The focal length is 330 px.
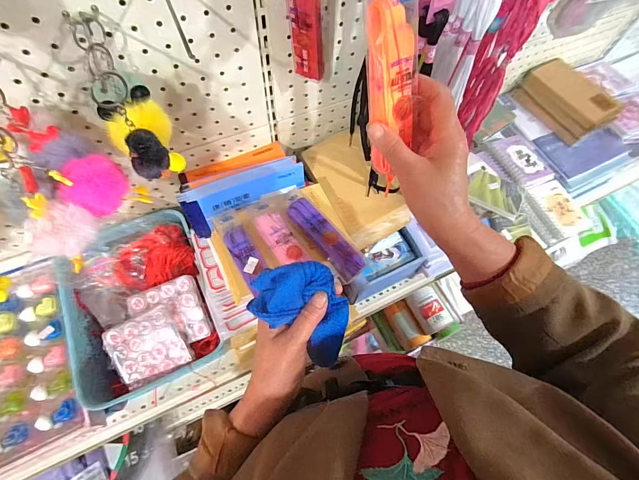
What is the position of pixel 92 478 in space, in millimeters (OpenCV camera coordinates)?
(-420, 442, 625)

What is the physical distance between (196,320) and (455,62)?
0.509 meters

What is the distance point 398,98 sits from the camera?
0.283m

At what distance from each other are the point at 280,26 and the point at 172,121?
0.614 ft

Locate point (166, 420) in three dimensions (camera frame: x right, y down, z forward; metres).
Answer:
(-0.324, 0.383, 0.710)

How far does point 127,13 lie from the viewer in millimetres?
322

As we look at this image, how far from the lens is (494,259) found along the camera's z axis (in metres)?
0.291

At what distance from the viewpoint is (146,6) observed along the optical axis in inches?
12.73

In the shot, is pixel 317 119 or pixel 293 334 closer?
pixel 293 334

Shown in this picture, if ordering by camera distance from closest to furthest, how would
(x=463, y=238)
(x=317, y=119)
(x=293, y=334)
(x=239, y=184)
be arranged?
(x=463, y=238) < (x=293, y=334) < (x=239, y=184) < (x=317, y=119)

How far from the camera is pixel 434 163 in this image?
0.276 metres

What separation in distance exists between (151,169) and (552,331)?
1.294 feet

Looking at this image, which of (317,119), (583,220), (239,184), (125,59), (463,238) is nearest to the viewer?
(463,238)

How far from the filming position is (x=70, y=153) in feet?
1.074

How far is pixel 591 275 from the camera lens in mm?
1504

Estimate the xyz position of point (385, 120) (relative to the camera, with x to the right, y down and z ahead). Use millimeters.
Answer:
(58, -106, 292)

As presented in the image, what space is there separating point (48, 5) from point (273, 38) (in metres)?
0.225

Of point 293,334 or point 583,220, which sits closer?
point 293,334

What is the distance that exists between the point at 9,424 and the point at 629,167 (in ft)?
4.045

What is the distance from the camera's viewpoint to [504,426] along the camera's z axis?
20.0 centimetres

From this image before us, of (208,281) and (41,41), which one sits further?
(208,281)

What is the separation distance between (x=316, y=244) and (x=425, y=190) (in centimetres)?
21.2

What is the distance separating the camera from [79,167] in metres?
0.311
